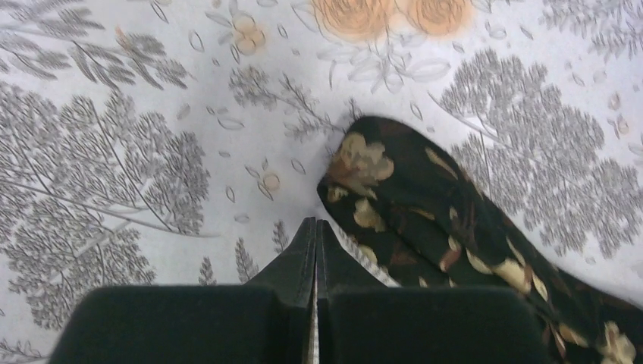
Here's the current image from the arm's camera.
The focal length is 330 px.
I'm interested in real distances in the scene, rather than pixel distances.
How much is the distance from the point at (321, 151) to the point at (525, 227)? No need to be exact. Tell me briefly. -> Roughly 111 mm.
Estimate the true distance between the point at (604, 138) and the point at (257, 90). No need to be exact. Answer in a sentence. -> That's roughly 178 mm.
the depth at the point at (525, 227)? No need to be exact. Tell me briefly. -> 165 mm or so.
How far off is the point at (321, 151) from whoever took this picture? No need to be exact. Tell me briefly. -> Around 152 mm.
